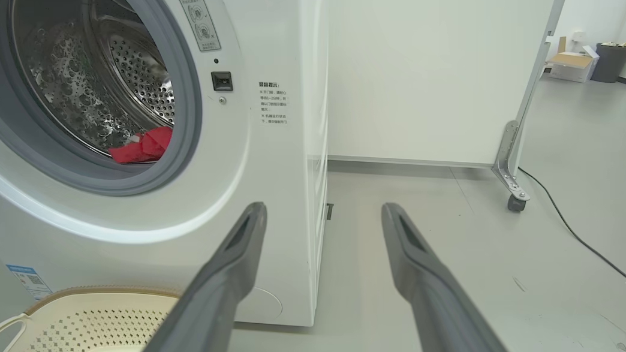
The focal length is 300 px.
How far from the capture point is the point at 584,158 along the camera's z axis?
3.744 feet

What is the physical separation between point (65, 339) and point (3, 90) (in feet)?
1.287

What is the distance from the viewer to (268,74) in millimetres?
304

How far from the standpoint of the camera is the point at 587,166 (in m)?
1.078

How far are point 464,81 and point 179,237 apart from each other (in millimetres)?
831

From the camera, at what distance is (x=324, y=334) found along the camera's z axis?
513 mm

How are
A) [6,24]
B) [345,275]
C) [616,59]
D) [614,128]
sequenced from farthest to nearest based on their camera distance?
[616,59] → [614,128] → [345,275] → [6,24]

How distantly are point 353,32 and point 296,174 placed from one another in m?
0.606

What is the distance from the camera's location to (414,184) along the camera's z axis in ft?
3.250

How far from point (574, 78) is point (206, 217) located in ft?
10.046

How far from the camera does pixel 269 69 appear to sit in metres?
0.302

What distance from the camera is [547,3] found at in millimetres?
745

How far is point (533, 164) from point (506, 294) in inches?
28.75

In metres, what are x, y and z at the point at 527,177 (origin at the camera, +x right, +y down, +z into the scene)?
(0.753, 0.004, 1.017)

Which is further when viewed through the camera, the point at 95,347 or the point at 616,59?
the point at 616,59

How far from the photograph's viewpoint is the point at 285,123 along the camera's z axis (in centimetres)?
32.7

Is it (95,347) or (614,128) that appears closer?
(95,347)

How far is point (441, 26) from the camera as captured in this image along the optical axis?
78.8 centimetres

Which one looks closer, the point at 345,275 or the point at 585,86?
the point at 345,275

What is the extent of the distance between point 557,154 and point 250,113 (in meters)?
1.361

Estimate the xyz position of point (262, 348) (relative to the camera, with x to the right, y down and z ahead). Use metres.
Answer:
(-0.092, 0.309, 0.492)

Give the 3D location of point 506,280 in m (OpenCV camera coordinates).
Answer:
(0.428, 0.230, 0.617)

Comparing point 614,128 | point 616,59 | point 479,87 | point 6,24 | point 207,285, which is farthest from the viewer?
point 616,59
